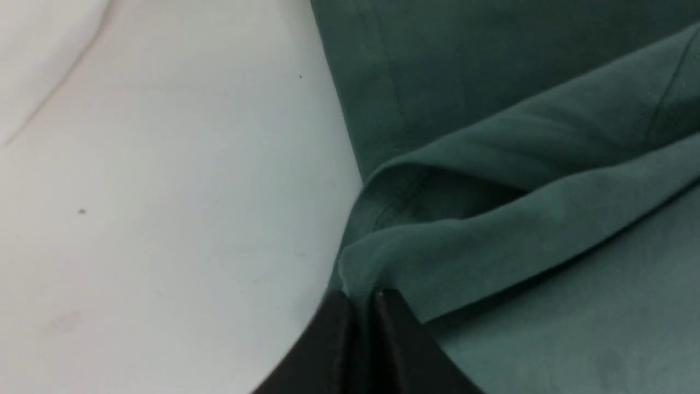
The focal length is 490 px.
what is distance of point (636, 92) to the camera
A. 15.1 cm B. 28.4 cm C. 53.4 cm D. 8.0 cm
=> A. 15.1 cm
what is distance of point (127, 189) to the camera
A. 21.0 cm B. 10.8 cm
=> A. 21.0 cm
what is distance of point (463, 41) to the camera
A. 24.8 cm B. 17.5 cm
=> B. 17.5 cm
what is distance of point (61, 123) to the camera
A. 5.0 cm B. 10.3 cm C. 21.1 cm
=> C. 21.1 cm
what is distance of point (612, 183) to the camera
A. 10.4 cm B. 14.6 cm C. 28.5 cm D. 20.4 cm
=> B. 14.6 cm
